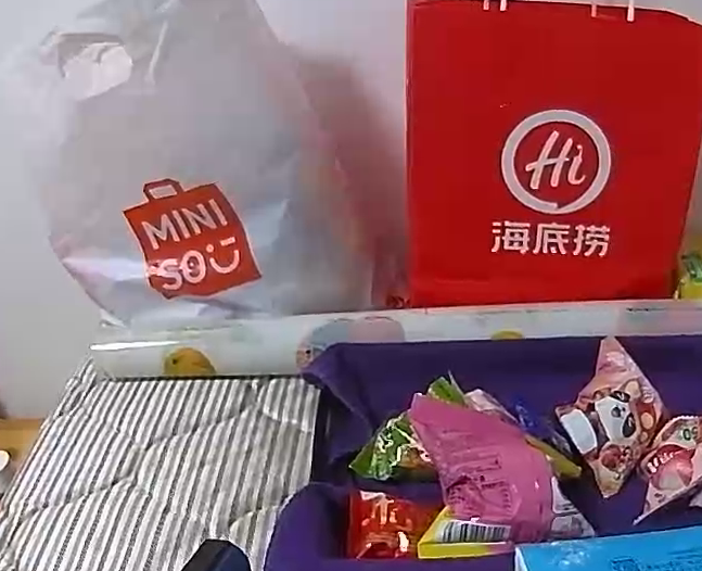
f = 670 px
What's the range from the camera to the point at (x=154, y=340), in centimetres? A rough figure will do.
51
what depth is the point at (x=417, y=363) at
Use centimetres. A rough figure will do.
49
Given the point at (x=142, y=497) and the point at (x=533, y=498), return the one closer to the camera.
point at (x=533, y=498)
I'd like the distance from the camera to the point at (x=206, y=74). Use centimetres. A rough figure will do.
42
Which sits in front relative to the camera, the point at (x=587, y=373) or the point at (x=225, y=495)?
point at (x=225, y=495)
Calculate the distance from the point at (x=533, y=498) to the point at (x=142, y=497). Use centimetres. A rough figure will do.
26
